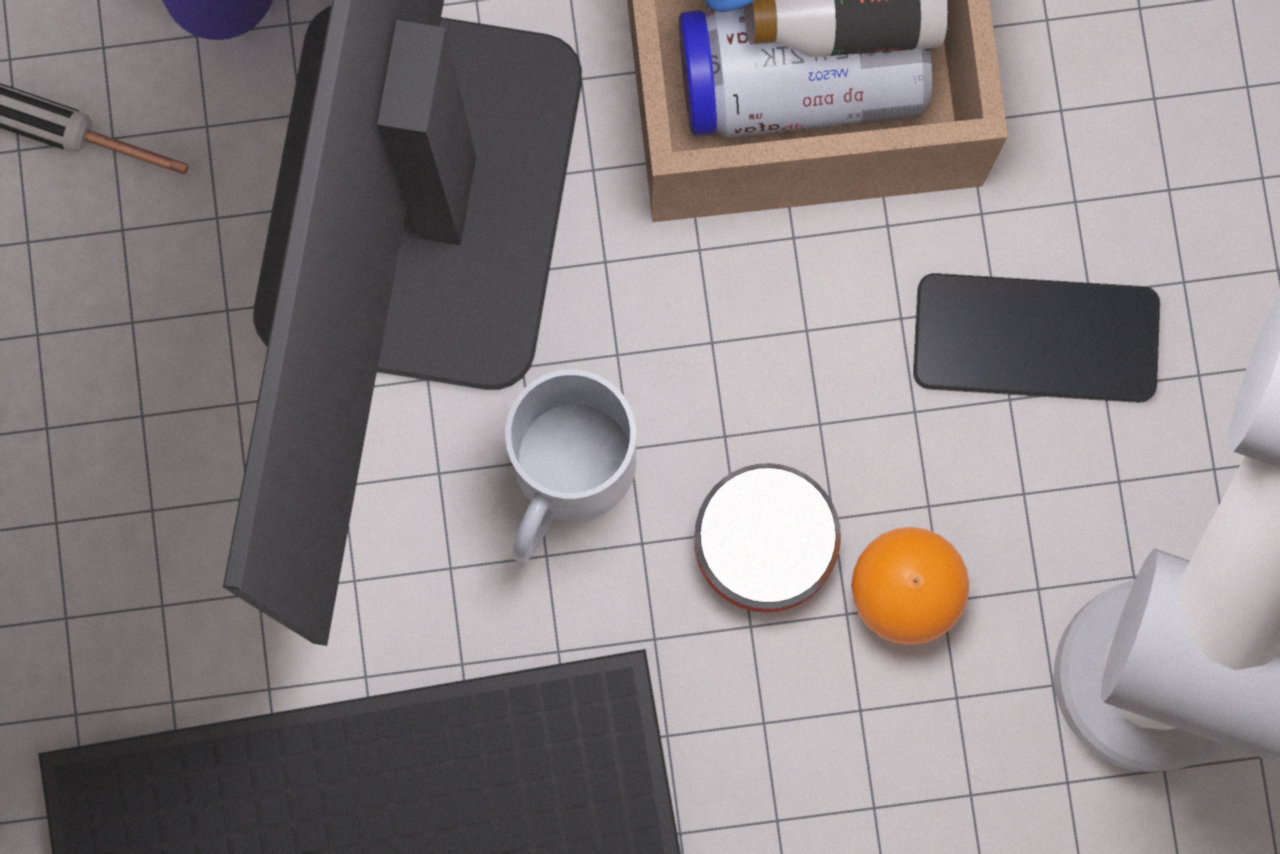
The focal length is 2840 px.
Operator: Give the depth of the jar seen at (790, 82) relative to the camera.
Robot: 1.64 m.
Operator: which is nearer, the can seen at (767, 537) or the monitor seen at (349, 252)
Robot: The monitor.
Operator: what's the real distance the jar seen at (790, 82) to the mug seen at (569, 451)
Robot: 0.25 m.
Operator: How far is the mug seen at (569, 451) from me, looking through this camera?
Robot: 1.68 m.
